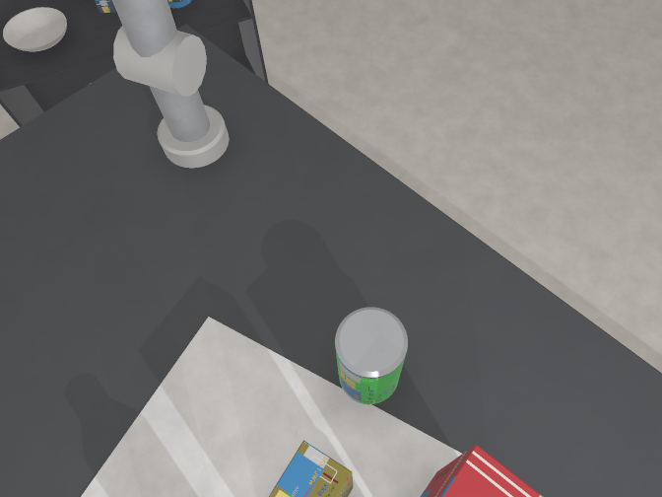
Which is further into the scene, the surface at (483,383) or the can located at (370,354)?
Answer: surface at (483,383)
How far into the scene is the surface at (158,92), counting from the camera in inches? Just the number.
Answer: 24.5
I'm checking: the surface at (354,333) further than 30 in from the camera? (Y/N)
Answer: N
